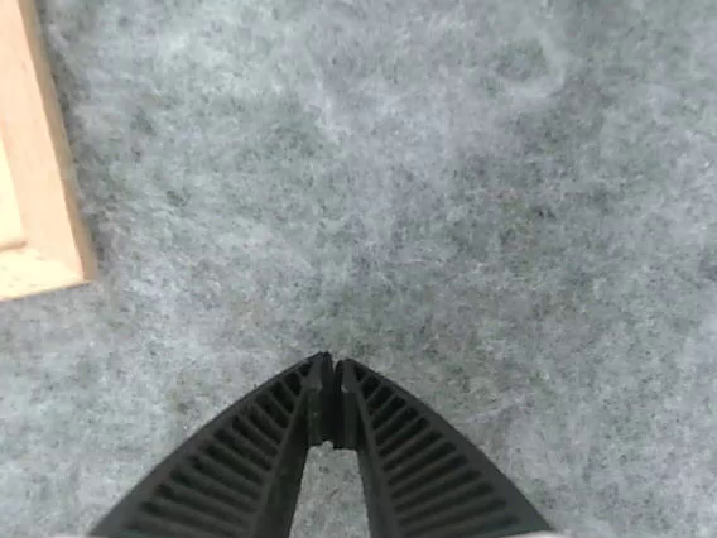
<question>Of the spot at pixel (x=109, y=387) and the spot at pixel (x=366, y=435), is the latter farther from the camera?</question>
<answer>no</answer>
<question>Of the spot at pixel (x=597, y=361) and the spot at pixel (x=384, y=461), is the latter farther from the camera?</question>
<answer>no</answer>
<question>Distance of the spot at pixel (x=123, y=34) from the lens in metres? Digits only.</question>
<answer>0.13</answer>
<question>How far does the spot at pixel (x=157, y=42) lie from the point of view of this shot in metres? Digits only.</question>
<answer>0.13</answer>
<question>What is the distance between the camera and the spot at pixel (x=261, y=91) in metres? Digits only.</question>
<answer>0.13</answer>
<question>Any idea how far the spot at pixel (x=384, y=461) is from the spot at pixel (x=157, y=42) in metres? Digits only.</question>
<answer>0.10</answer>
